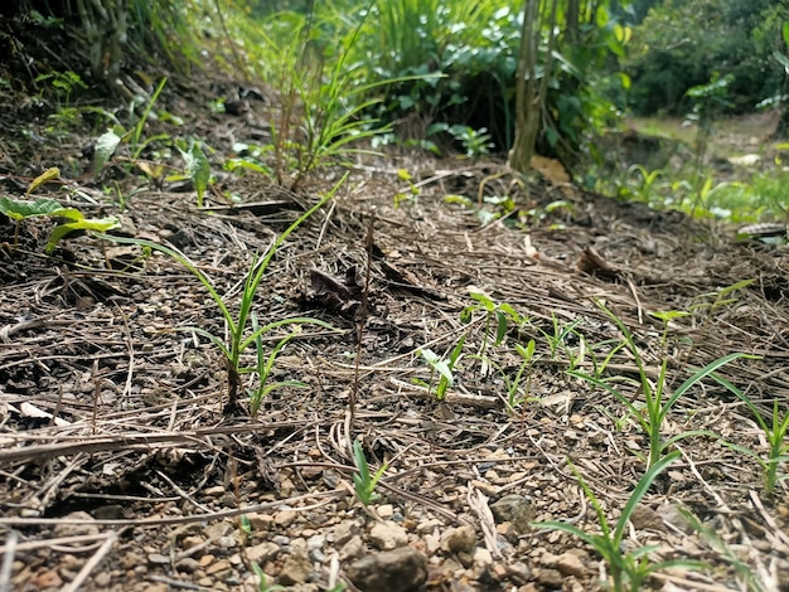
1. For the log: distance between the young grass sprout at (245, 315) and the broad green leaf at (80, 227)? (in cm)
18.3 cm
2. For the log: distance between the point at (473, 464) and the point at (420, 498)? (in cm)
4.6 cm
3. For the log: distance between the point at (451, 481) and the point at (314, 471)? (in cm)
7.9 cm
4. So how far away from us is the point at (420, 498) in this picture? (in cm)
49.6 cm
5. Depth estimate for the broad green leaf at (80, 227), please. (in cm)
63.8 cm
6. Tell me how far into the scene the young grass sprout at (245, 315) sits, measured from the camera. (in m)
0.532 m
